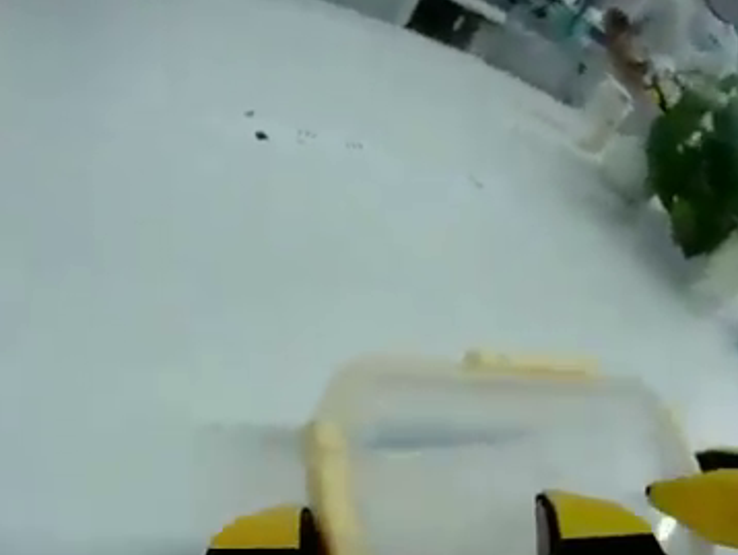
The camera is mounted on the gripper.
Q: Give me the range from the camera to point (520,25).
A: 92.7 in.
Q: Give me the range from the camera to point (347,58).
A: 20.8 in.
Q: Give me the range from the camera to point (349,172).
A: 13.1 in.
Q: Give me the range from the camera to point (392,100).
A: 18.9 in.
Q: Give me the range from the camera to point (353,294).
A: 9.8 in.
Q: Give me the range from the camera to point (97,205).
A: 8.6 in.
